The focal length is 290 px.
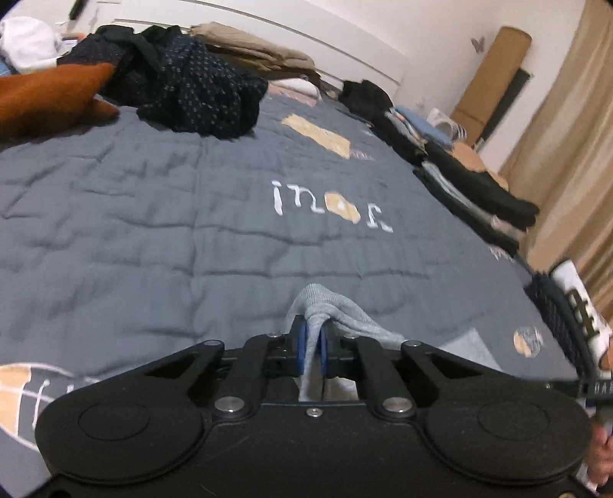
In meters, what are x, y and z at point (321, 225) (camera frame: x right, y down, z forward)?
(0.008, -0.033, 0.334)

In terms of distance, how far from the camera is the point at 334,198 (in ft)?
1.333

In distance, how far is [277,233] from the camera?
280 millimetres

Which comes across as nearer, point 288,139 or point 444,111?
point 288,139

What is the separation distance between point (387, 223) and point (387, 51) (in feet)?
5.121

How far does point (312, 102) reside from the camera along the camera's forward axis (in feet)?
3.616

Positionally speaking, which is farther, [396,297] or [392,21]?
[392,21]

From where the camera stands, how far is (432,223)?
53.7 cm

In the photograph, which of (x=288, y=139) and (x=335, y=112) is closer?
(x=288, y=139)

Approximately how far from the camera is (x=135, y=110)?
355 mm

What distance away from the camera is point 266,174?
36.9cm

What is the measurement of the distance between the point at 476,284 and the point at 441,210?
0.289m

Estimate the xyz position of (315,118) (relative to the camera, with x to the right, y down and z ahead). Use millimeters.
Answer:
(4, -438, 863)

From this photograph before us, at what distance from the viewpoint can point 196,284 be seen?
0.192 metres

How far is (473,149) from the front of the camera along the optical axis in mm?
1653

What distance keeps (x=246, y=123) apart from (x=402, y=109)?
34.52 inches

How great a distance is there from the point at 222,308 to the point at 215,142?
11.36 inches

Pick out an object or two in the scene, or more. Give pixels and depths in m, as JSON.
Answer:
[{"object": "grey garment", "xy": [326, 310], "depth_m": 0.145}, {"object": "dark dotted garment", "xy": [192, 92], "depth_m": 0.344}]
